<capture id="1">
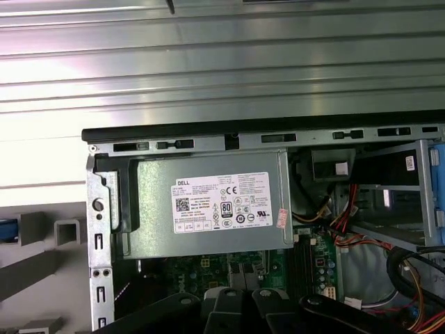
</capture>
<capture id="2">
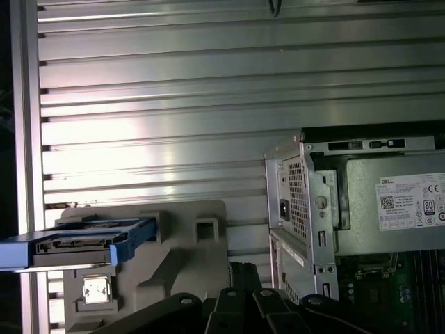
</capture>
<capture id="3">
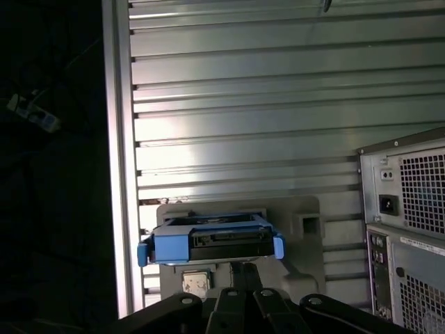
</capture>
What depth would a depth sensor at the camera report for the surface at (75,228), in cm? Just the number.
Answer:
119.4
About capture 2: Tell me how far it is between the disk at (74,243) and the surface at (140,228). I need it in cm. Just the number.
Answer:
6.6
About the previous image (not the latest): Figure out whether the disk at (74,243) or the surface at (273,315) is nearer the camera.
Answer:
surface at (273,315)
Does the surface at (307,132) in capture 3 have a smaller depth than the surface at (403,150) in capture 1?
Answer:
nope
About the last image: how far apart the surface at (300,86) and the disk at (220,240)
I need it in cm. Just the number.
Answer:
26.2
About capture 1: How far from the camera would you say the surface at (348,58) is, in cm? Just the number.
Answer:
38.9
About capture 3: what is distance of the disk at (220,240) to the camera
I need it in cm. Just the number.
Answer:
21.8
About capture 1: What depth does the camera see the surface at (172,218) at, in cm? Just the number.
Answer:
21.4
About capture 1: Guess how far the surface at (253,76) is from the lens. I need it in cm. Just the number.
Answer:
38.4
